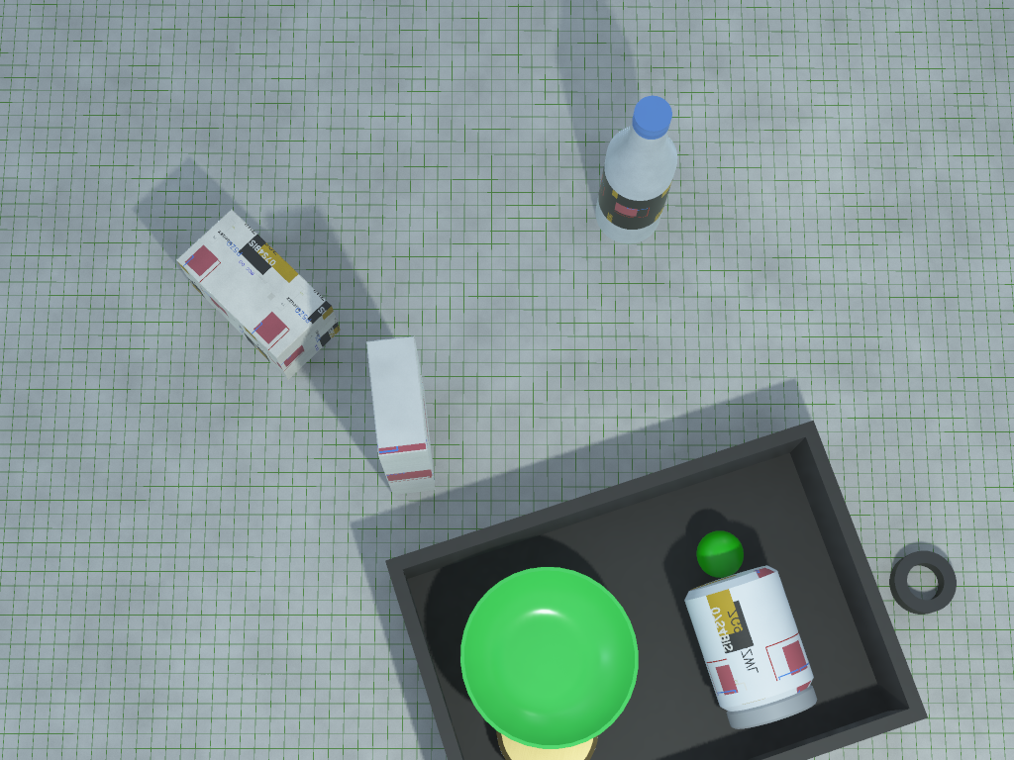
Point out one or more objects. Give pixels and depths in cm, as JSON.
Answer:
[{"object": "ball", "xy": [720, 554], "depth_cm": 131.4}, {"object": "bottle", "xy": [638, 174], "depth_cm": 128.9}]

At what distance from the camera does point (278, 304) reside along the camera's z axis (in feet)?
4.394

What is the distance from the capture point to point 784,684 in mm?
1248

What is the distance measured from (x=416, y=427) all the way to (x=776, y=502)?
36.1 cm

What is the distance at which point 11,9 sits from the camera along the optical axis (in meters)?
1.488

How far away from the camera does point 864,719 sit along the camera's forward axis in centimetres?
132.5

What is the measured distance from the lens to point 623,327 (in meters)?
1.421

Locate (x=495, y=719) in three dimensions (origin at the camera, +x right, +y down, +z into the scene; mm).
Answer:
(-9, 275, 1265)

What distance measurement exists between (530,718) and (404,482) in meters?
0.223

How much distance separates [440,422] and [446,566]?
130 mm

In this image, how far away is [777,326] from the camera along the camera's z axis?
142.3 centimetres

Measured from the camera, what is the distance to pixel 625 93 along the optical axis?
1.474m

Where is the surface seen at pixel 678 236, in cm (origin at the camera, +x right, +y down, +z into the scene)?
(15.8, -13.3, 144.2)

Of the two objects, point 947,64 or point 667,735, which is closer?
point 667,735

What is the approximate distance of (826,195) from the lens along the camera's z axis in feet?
4.766

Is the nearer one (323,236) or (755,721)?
(755,721)

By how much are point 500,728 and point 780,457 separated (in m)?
0.353
